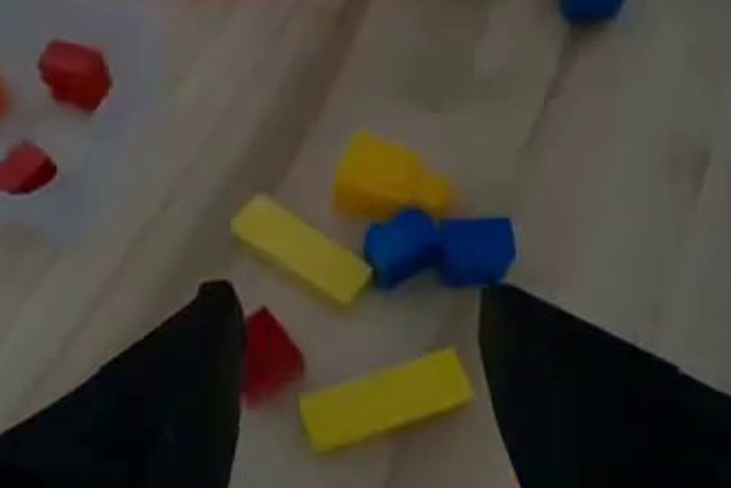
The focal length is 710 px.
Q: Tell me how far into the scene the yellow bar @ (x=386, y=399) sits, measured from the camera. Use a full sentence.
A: The estimated depth of the yellow bar @ (x=386, y=399) from the camera is 31.0 centimetres.
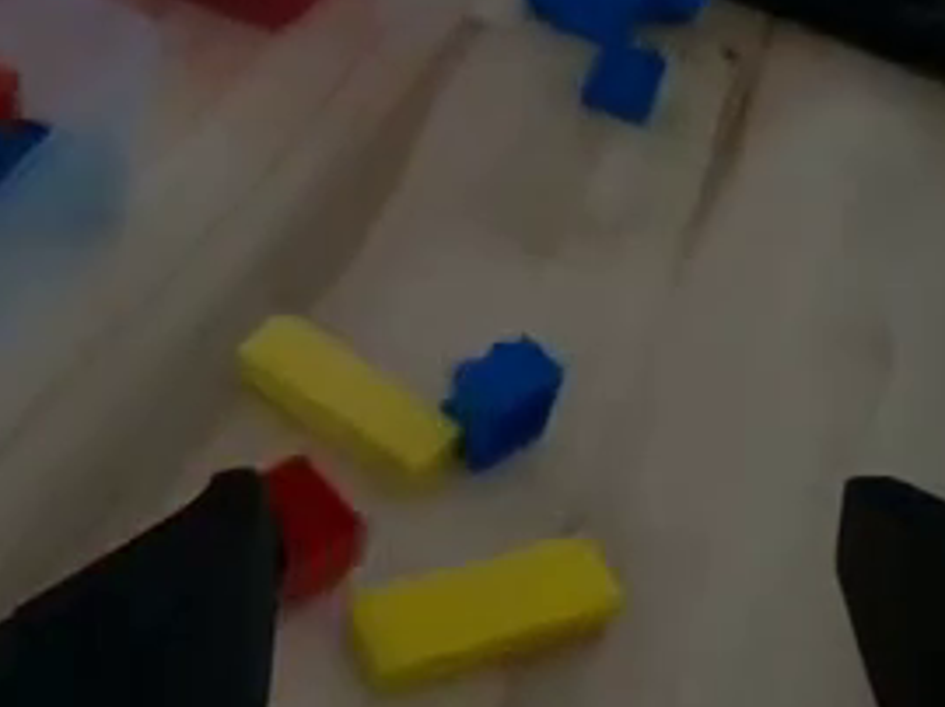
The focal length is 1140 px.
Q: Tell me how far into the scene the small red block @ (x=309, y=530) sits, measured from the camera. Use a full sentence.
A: The estimated depth of the small red block @ (x=309, y=530) from the camera is 31.0 centimetres.
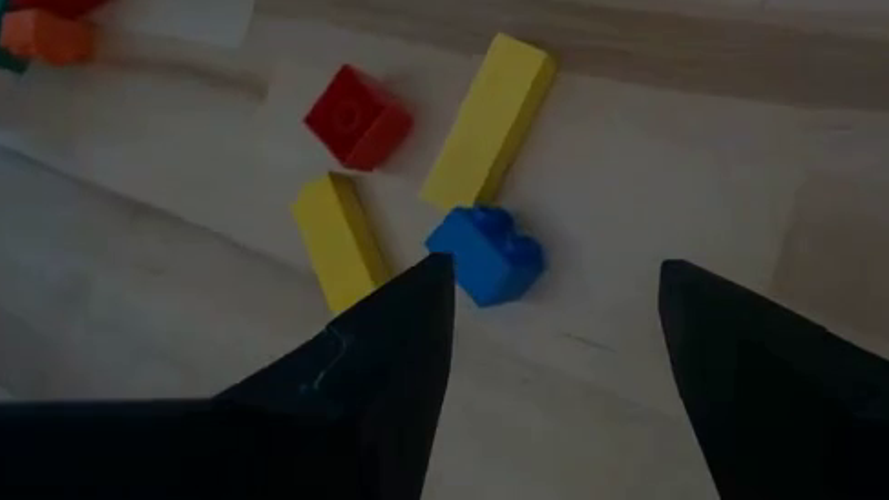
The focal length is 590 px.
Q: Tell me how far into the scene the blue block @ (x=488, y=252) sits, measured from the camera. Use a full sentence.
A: The estimated depth of the blue block @ (x=488, y=252) from the camera is 20.1 centimetres.
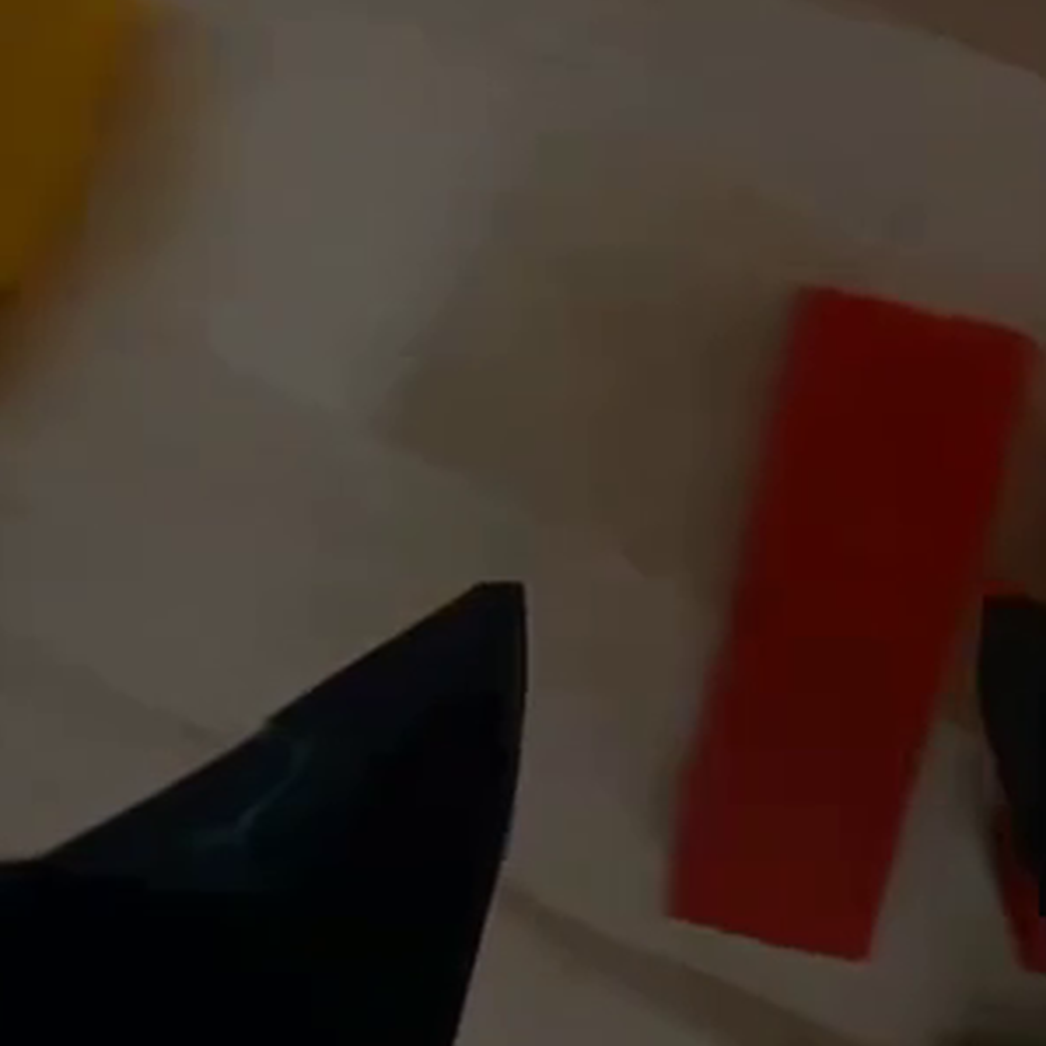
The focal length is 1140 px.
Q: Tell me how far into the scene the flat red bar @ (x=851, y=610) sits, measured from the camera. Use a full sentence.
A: The estimated depth of the flat red bar @ (x=851, y=610) from the camera is 12.2 centimetres.
